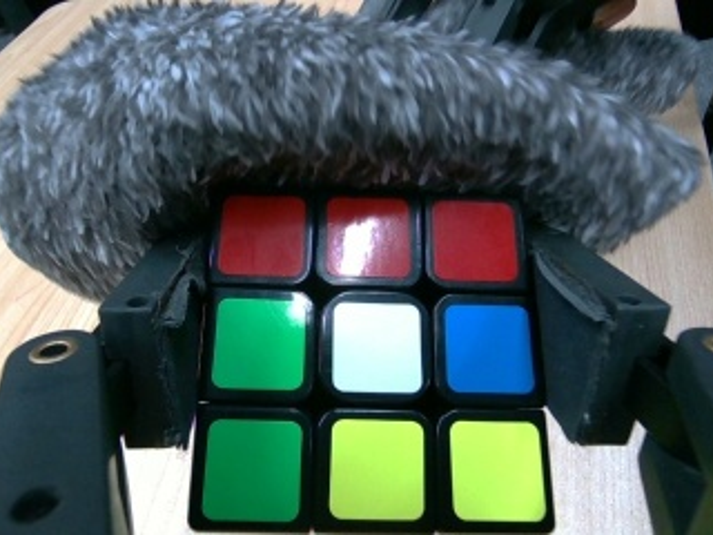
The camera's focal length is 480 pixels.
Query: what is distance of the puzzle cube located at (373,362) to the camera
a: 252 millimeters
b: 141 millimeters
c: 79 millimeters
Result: c: 79 millimeters
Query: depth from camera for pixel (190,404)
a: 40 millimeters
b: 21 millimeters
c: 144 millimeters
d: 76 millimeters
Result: d: 76 millimeters
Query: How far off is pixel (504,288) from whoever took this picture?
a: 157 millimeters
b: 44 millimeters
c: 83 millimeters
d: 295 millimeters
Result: c: 83 millimeters
